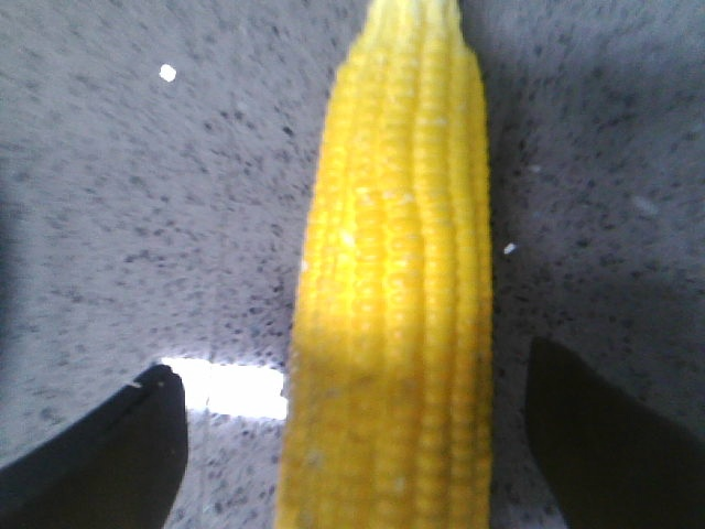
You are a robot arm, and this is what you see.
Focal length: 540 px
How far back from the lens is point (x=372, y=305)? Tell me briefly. Estimated at 12 cm.
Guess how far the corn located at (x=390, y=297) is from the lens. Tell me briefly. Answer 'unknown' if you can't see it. Looks like 12 cm.
